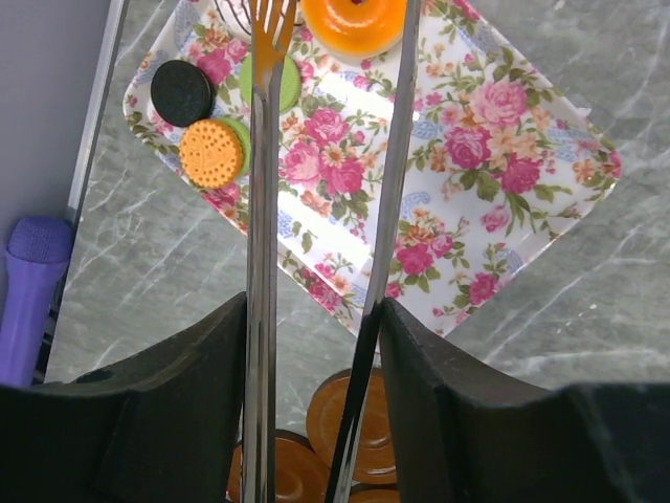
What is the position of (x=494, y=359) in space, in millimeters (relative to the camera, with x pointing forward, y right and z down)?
(319, 126, 83)

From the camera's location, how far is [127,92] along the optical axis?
11.74 inches

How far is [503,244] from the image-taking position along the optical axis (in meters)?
0.29

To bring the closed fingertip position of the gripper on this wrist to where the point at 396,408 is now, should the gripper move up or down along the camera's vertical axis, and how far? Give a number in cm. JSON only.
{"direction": "down", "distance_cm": 2.4}

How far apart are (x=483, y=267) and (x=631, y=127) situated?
0.424 feet

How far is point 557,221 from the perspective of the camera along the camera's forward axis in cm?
27.5

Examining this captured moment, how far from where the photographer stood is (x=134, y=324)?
1.228ft

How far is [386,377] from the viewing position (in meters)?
0.13

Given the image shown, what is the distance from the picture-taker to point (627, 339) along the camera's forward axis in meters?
0.30

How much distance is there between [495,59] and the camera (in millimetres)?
261

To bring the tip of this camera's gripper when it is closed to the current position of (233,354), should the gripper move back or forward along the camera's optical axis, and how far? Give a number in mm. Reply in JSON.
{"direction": "back", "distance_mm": 30}

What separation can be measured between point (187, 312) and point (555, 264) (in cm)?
29.9

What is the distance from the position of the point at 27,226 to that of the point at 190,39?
0.698ft

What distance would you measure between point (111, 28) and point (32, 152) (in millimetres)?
118

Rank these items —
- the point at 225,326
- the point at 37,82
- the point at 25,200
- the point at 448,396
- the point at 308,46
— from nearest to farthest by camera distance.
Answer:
the point at 448,396 → the point at 225,326 → the point at 308,46 → the point at 37,82 → the point at 25,200

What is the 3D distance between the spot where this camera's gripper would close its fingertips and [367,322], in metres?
0.02

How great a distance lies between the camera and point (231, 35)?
28.8cm

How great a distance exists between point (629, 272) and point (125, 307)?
16.10 inches

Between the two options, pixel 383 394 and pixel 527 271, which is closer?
pixel 527 271

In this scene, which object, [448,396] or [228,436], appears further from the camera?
[228,436]

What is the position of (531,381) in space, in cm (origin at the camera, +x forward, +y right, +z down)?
(31.9, 15.5, 10.0)

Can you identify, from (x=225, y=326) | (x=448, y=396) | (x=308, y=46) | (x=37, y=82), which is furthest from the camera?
(x=37, y=82)

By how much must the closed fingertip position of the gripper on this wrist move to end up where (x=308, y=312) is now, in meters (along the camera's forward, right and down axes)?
(0.189, -0.015, 0.031)

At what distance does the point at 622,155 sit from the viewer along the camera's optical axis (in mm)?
266

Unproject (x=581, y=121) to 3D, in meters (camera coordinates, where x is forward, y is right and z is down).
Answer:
(0.251, 0.153, -0.082)

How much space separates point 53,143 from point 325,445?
346 millimetres

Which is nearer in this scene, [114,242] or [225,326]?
[225,326]
